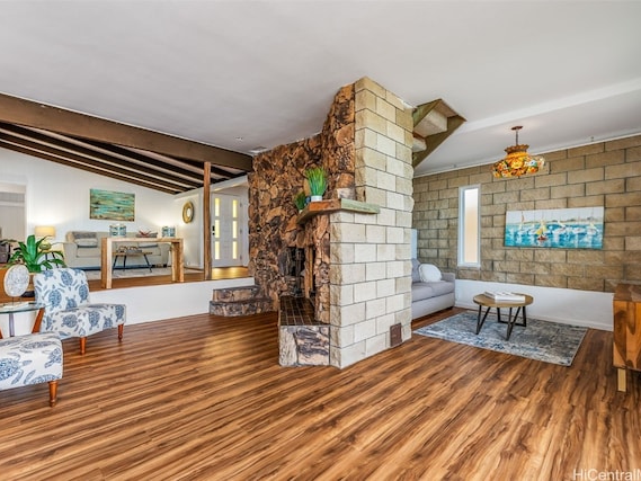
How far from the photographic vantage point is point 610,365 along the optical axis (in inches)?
118

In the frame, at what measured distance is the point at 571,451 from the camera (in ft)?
5.71

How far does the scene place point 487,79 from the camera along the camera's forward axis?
303 centimetres

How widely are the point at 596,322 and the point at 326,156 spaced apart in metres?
4.35

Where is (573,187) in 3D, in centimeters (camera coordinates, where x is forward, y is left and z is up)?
(460, -367, 77)

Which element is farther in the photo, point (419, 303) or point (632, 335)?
point (419, 303)

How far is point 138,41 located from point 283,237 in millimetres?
3169

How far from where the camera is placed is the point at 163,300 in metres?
4.39

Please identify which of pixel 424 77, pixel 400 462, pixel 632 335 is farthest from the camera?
pixel 424 77

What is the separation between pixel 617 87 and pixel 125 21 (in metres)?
4.49

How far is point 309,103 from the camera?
351 cm

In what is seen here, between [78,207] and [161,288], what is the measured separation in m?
5.27

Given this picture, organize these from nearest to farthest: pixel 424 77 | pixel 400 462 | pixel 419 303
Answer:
pixel 400 462
pixel 424 77
pixel 419 303

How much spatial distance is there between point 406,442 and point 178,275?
421 centimetres

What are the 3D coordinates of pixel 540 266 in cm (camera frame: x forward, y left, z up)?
(486, -337, -40)

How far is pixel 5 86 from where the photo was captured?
2.99 metres

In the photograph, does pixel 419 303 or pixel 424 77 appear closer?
pixel 424 77

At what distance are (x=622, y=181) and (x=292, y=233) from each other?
15.0ft

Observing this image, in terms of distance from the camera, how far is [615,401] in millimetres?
2308

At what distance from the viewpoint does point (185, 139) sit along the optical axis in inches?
185

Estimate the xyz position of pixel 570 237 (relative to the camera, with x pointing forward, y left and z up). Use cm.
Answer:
(459, -362, 5)

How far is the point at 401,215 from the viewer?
11.6 ft

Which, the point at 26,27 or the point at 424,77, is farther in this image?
the point at 424,77
